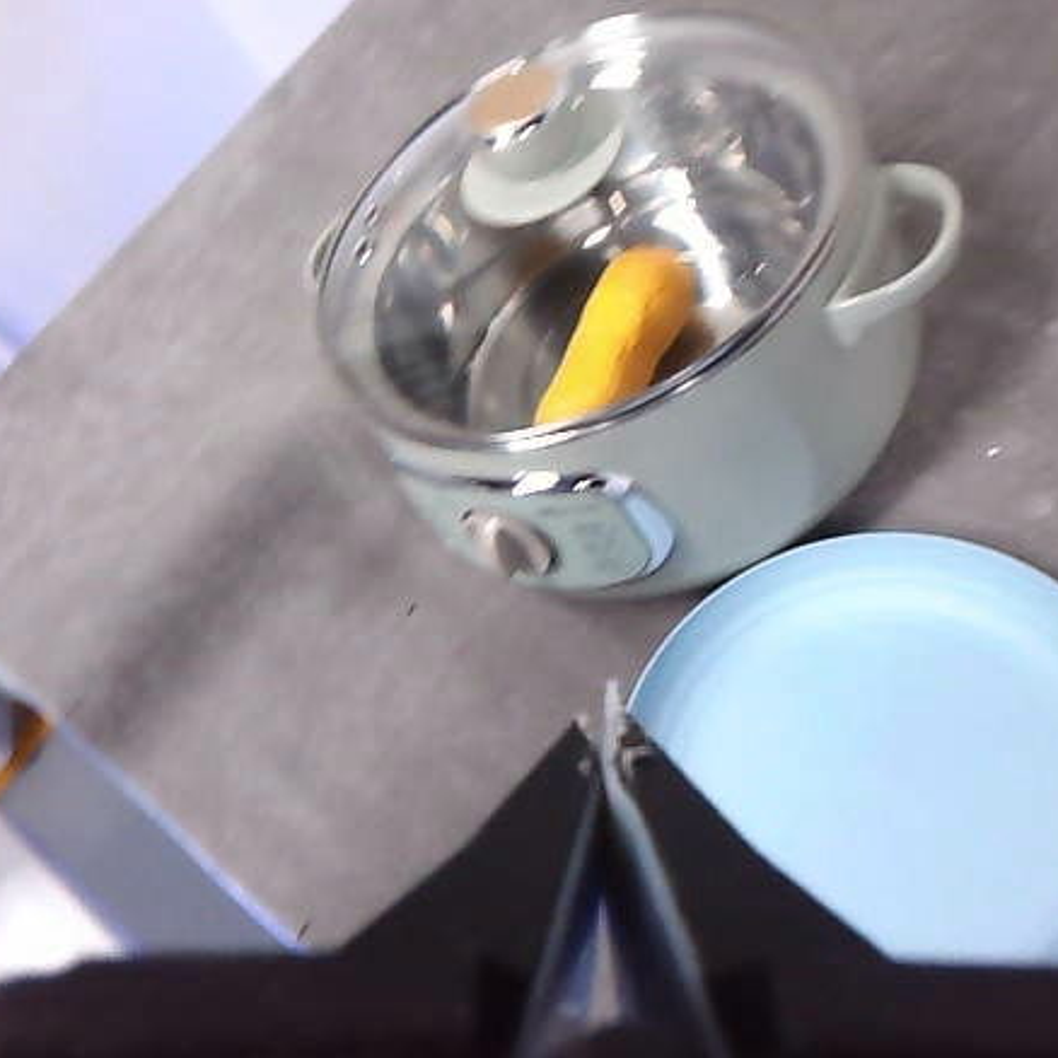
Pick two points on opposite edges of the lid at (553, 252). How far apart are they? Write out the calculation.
Actual span ~ 22.6 cm
Edge pixels: (355, 389), (815, 73)
Span in the image = sqrt((815 - 355)**2 + (389 - 73)**2) = 558 px
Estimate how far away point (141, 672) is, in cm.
60.3
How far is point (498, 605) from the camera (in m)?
0.54
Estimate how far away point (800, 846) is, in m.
0.41
